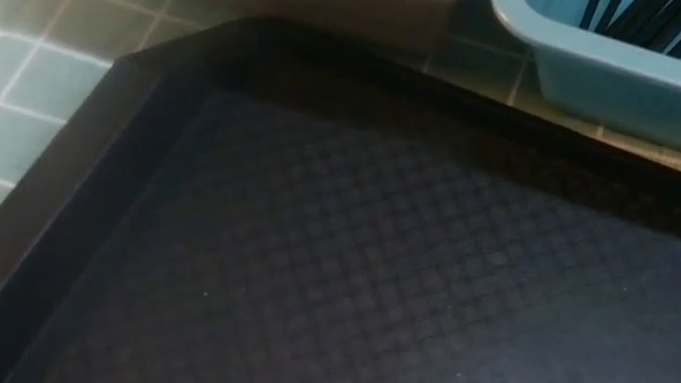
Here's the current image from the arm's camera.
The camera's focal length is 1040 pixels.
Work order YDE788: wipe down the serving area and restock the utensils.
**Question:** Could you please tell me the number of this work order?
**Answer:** The work order number is YDE788.

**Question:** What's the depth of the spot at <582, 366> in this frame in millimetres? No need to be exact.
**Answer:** roughly 450 mm

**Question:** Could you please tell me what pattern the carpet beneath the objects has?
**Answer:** There is no carpet beneath the objects; the surface is tiled.

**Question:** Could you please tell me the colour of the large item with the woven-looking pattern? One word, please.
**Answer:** Black

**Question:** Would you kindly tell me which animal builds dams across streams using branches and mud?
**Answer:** The beaver

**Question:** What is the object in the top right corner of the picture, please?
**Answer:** It is a pale blue plastic container with some dark, thin items inside.

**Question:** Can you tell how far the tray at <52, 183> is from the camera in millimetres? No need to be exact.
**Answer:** roughly 480 mm

